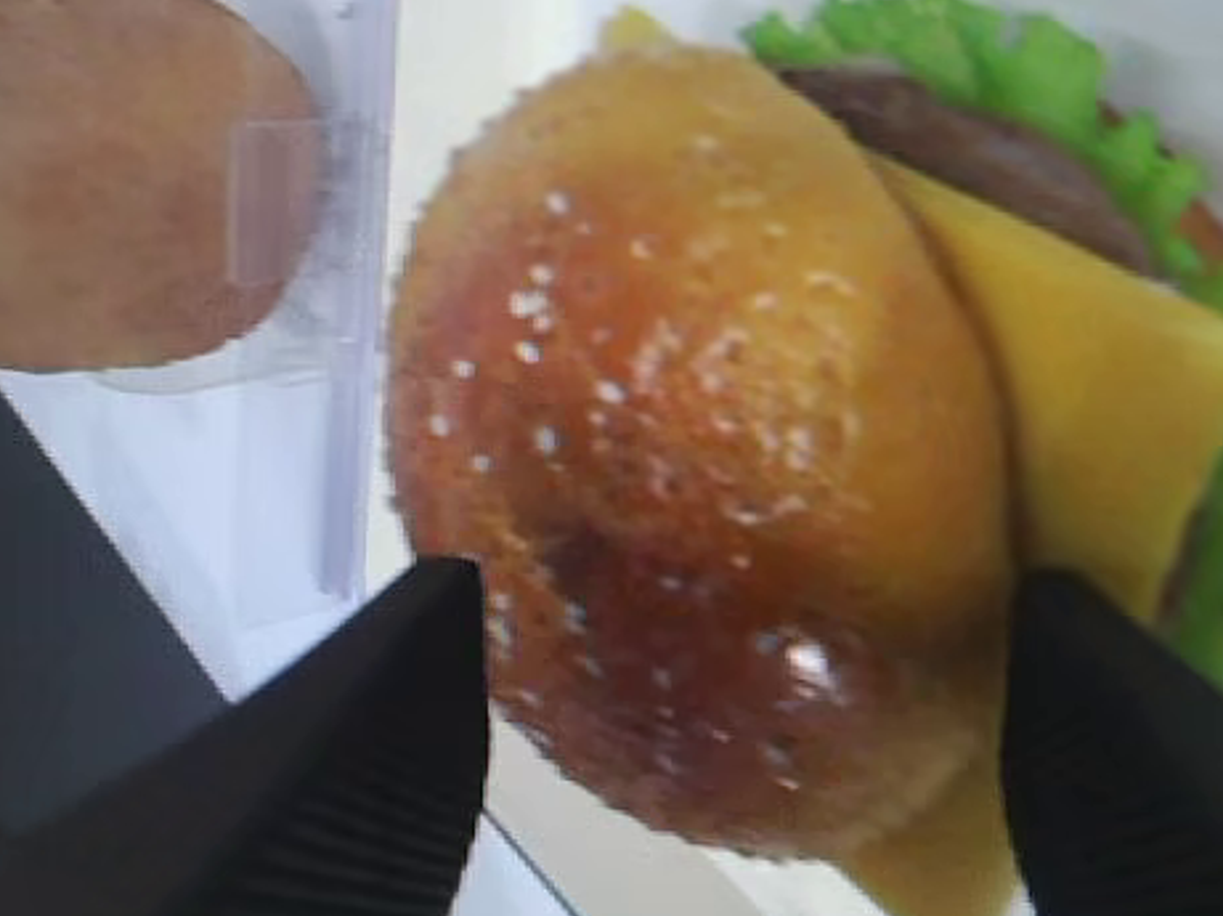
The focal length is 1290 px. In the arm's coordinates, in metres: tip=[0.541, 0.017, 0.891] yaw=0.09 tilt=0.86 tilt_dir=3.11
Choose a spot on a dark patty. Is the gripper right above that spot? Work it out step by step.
Dark patty: at (956, 152)
Going straight down, the gripper lands at: (758, 630)
Offset right in the picture ~ -0.003 m
Offset up in the picture ~ 0.042 m
Picture right, in the arm's axes = (cos(yaw), sin(yaw)) = (cos(0.09), sin(0.09)) = (0.996, 0.090)
Picture up, in the arm's axes = (-sin(yaw), cos(yaw)) = (-0.090, 0.996)
Move = offset right * picture right + offset up * picture up = -0.003 * (0.996, 0.090) + 0.042 * (-0.090, 0.996) = (-0.007, 0.042) m
Goal = tip + move = (0.541, 0.017) + (-0.007, 0.042) = (0.534, 0.059) m
Distance to move = sqrt((-0.007)**2 + 0.042**2) = 0.043 m
Lined up (within 0.02 m)? 0.043 >= 0.02, so no
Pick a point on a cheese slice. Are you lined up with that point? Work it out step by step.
Cheese slice: at (1075, 388)
Going straight down, the gripper lands at: (758, 630)
Offset right in the picture ~ 0.016 m
Offset up in the picture ~ 0.023 m
Picture right, in the arm's axes = (cos(yaw), sin(yaw)) = (cos(0.09), sin(0.09)) = (0.996, 0.090)
Picture up, in the arm's axes = (-sin(yaw), cos(yaw)) = (-0.090, 0.996)
Move = offset right * picture right + offset up * picture up = 0.016 * (0.996, 0.090) + 0.023 * (-0.090, 0.996) = (0.014, 0.024) m
Goal = tip + move = (0.541, 0.017) + (0.014, 0.024) = (0.555, 0.041) m
Distance to move = sqrt(0.014**2 + 0.024**2) = 0.028 m
Lined up (within 0.02 m)? 0.028 >= 0.02, so no
